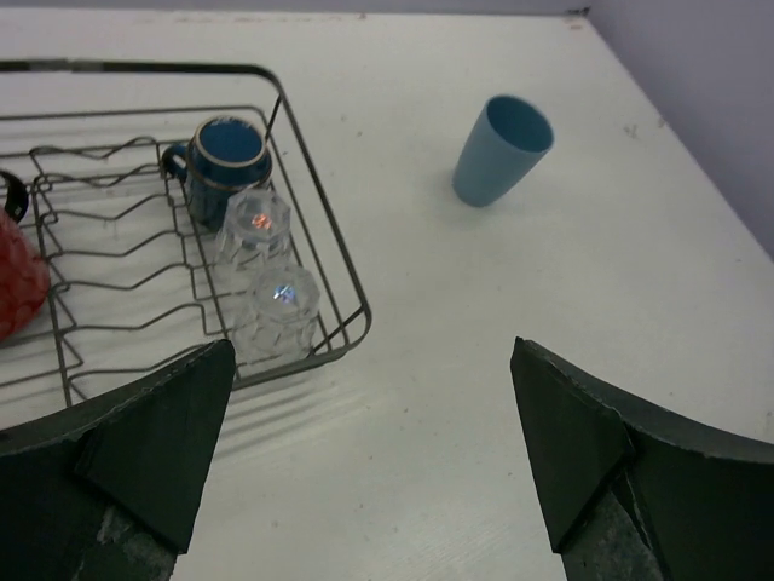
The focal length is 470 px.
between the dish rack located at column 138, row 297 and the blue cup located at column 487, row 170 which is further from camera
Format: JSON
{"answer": "blue cup"}
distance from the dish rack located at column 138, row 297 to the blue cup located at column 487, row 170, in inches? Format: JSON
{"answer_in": 13.5}
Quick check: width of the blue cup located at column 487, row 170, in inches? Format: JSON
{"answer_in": 2.7}
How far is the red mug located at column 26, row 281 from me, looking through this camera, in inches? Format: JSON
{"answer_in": 12.2}
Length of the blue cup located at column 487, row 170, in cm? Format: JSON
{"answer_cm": 11.7}
